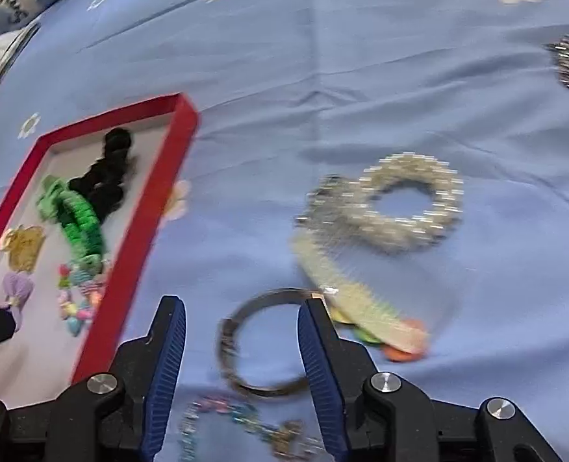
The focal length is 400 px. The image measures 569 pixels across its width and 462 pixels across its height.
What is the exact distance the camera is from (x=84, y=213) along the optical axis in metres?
0.270

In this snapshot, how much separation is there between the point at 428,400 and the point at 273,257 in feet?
0.499

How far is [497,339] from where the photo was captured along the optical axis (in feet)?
0.503

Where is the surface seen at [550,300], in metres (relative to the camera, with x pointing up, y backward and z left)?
(-0.033, -0.152, -0.123)

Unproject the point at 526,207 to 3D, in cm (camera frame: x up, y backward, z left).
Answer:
(1.0, -17.8, -12.5)

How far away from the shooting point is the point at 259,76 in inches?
12.10

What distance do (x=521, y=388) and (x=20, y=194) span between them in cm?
44.8

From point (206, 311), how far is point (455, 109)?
192 mm

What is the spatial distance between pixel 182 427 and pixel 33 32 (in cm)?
91.9

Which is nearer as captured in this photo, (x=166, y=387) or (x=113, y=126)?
(x=166, y=387)

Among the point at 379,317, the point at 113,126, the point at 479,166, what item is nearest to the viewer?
the point at 379,317

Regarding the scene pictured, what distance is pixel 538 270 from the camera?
0.162 metres

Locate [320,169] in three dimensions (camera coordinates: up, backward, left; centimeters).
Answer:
(3.7, -24.2, -2.2)

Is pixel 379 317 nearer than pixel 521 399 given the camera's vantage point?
No

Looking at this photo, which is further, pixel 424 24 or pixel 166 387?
pixel 424 24

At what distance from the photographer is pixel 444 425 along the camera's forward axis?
0.248 feet

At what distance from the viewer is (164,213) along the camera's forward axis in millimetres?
272

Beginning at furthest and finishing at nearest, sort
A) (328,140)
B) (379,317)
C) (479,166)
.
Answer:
(328,140) > (479,166) > (379,317)

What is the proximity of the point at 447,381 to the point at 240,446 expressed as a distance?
100mm

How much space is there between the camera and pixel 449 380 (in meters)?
0.154

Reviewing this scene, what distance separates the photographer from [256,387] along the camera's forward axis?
0.183 m

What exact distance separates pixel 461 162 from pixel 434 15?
0.479ft

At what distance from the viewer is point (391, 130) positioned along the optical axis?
0.236 m
